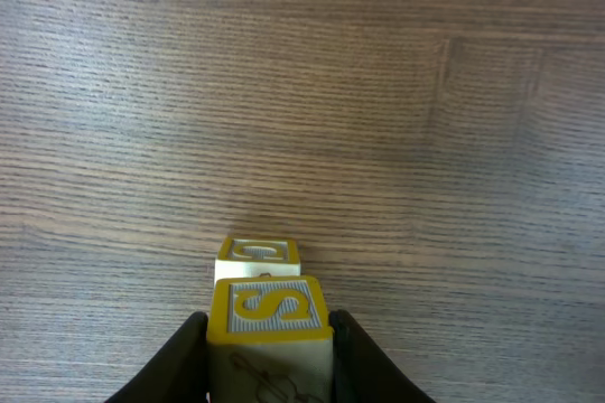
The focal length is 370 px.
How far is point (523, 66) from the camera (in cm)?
14.1
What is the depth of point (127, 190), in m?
0.151
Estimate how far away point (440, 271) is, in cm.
15.8
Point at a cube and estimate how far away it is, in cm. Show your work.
Location: (268, 337)
Opposite edges: (206, 339), (332, 339)
Size in pixels = 332 - 206 = 126 px
True size ≈ 2.8 cm
Depth = focal length * true size / size in pixels = 370 * 2.8 / 126 = 8.2 cm
